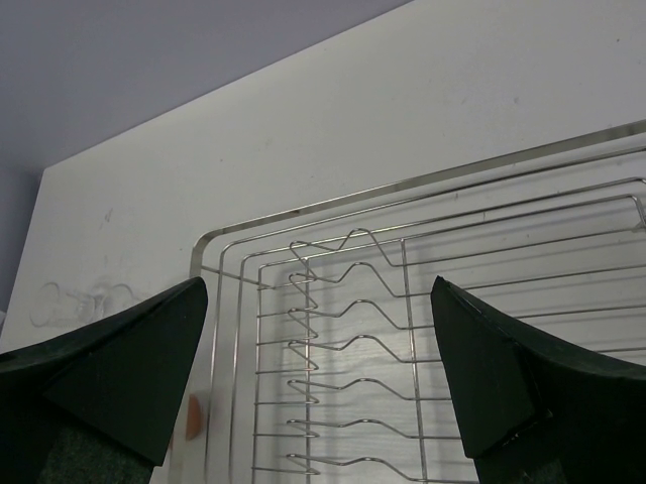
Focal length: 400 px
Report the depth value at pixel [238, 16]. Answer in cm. 53.0 centimeters
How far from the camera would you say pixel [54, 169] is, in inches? 32.3 inches
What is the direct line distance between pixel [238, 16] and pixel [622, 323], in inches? 21.9 inches
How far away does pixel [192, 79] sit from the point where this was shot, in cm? 62.5 centimeters
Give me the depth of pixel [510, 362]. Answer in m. 0.083 meters
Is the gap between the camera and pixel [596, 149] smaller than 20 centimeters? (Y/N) N
